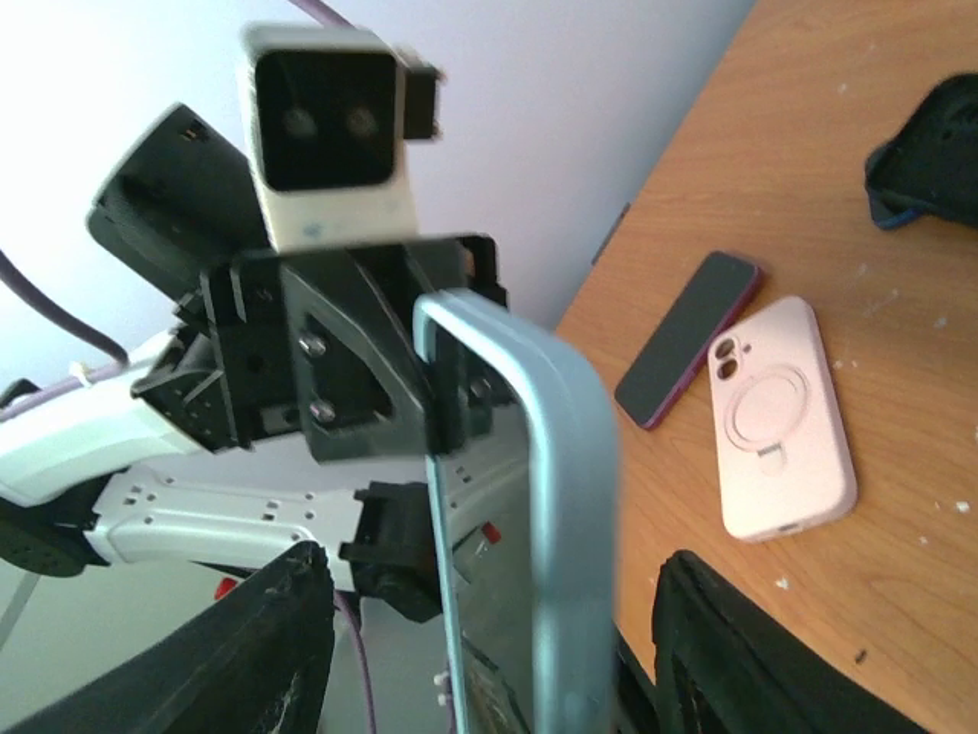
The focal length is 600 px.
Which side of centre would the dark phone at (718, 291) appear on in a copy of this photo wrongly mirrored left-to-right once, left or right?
left
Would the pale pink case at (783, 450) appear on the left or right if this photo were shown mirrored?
left
